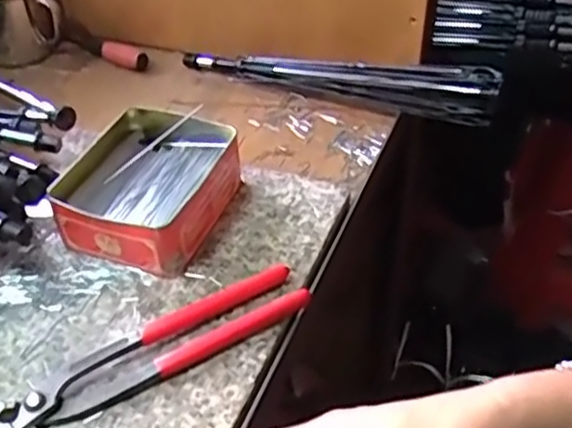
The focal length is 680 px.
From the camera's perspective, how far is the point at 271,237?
49.3 cm

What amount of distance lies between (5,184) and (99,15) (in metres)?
0.374

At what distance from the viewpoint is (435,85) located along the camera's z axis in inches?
23.58

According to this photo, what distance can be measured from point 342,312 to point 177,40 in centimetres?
49.3

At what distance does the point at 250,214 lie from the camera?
51.1 cm

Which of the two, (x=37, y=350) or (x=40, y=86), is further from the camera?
(x=40, y=86)

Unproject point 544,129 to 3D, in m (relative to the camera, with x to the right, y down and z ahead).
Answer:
(0.450, -0.147, 1.194)

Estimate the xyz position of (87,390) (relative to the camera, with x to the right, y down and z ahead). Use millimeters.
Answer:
(-117, 104, 399)

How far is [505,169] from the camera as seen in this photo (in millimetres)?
1361

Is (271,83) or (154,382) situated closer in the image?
(154,382)

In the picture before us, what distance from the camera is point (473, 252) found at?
1.540 m

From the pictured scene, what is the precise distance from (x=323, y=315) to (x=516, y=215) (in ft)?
2.032

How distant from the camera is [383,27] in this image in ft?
2.066

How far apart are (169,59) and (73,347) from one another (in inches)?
14.94

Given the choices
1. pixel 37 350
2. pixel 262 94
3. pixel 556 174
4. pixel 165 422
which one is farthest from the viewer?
pixel 556 174

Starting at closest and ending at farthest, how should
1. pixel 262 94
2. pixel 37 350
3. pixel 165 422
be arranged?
pixel 165 422
pixel 37 350
pixel 262 94

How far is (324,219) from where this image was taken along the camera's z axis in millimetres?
507

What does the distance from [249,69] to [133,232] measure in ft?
0.941

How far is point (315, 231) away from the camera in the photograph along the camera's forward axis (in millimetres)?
499

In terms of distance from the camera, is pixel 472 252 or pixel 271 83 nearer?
pixel 271 83

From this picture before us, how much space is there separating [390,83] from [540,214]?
3.102 ft

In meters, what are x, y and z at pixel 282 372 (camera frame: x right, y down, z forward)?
(-0.005, 0.254, 1.088)

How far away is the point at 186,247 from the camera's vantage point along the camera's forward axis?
46.6 centimetres
